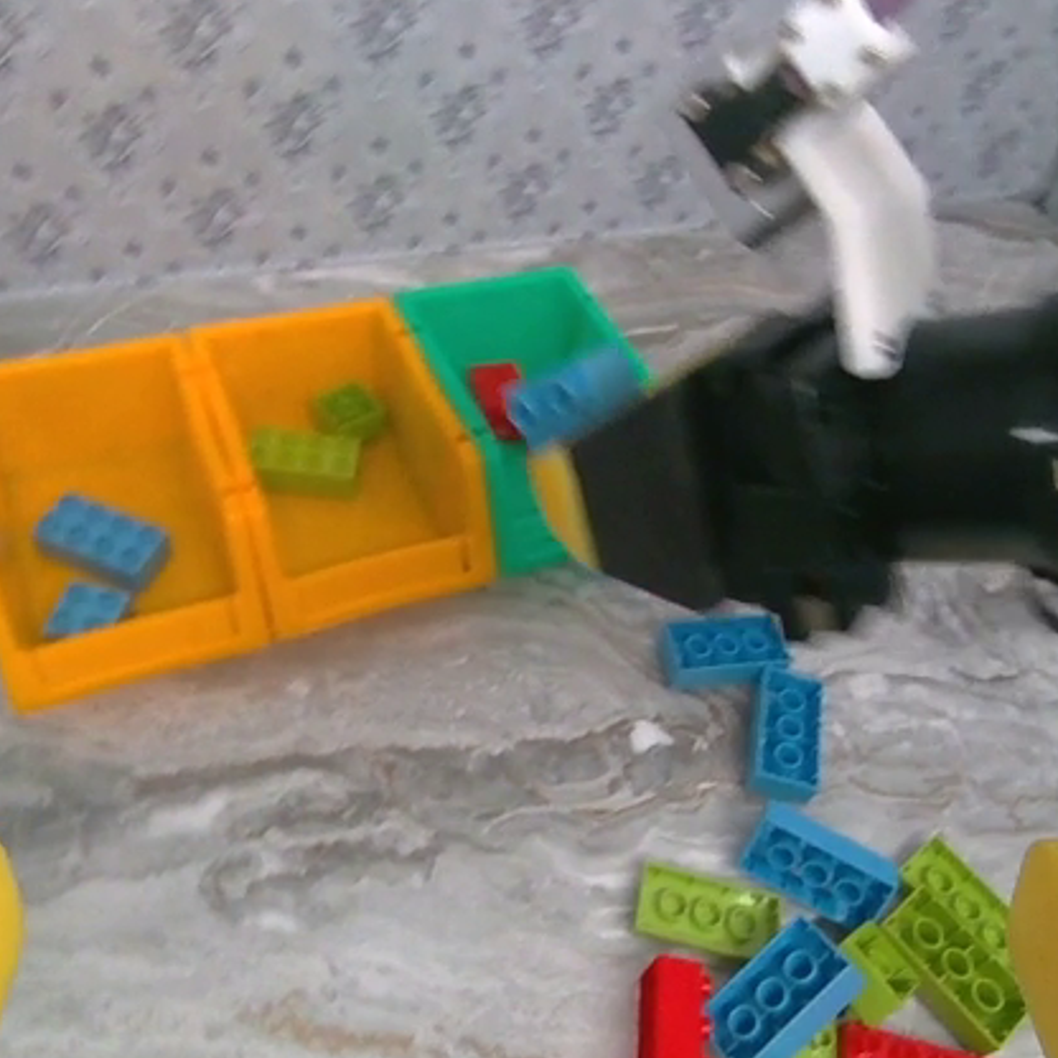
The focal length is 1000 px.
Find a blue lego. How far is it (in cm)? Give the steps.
Pixel: (794, 990)
Edge pixels: (722, 1056), (835, 949)
Span in the image = sqrt((835 - 722)^2 + (1056 - 949)^2) = 156 px
Real span ≈ 6.3 cm
Distance from the camera = focal length * real span / span in the image = 1000 * 6.3 / 156 = 40.4 cm
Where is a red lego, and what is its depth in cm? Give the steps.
Pixel: (675, 990)
Edge pixels: (639, 1044), (708, 1044)
Span in the image = 708 - 639 = 69 px
Real span ≈ 2.7 cm
Distance from the camera = focal length * real span / span in the image = 1000 * 2.7 / 69 = 39.1 cm
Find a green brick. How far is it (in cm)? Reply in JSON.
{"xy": [721, 916], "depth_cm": 44.3}
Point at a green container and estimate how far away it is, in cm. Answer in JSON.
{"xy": [540, 319], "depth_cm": 63.2}
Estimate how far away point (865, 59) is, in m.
0.190
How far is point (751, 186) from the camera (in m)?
0.210
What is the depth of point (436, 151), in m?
0.712
